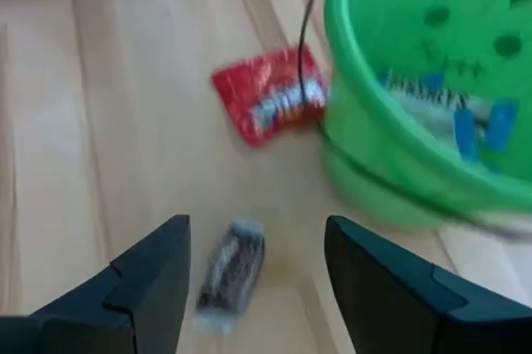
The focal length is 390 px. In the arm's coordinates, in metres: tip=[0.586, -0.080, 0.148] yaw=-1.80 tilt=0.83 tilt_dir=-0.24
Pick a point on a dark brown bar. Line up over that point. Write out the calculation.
Dark brown bar: pixel (229, 266)
Going straight down, the gripper lands at: (247, 305)
Gap right in the picture ≈ -0.011 m
Gap up in the picture ≈ 0.021 m
Picture right, in the arm's axes = (cos(yaw), sin(yaw)) = (cos(-1.80), sin(-1.80)) = (-0.227, -0.974)
Picture up, in the arm's axes = (-sin(yaw), cos(yaw)) = (0.974, -0.227)
Move = gap right * picture right + gap up * picture up = -0.011 * (-0.227, -0.974) + 0.021 * (0.974, -0.227) = (0.023, 0.006) m
Target = tip + move = (0.586, -0.080) + (0.023, 0.006) = (0.609, -0.074) m
Distance to move = sqrt(0.023^2 + 0.006^2) = 0.024 m
Lined up to begin with (within 0.02 m)? 0.024 >= 0.02, so no
